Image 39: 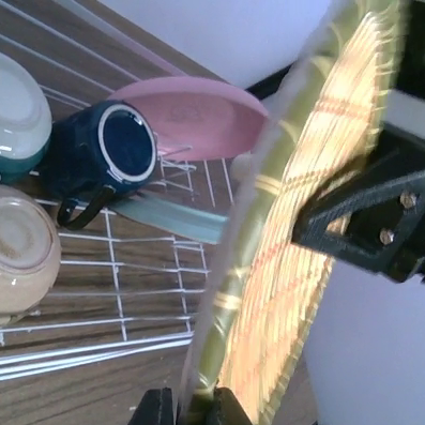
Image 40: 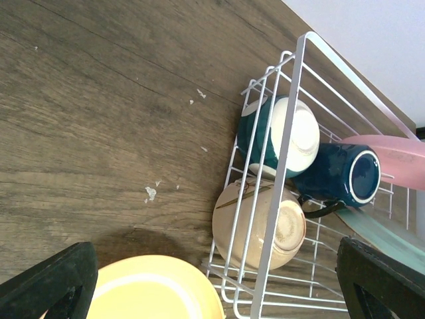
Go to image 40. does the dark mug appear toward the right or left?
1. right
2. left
1
